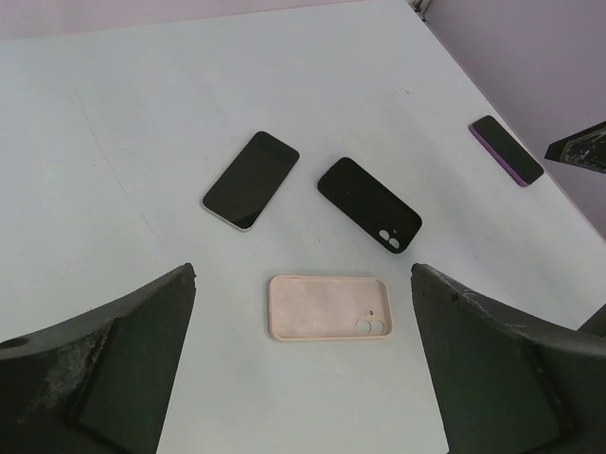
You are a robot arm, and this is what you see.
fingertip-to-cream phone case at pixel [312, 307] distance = 29.8 cm
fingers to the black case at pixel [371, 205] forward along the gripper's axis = 27.8 cm
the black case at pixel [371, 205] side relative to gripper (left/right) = Right
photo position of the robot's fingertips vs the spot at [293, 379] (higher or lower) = Higher
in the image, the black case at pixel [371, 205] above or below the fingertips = Above
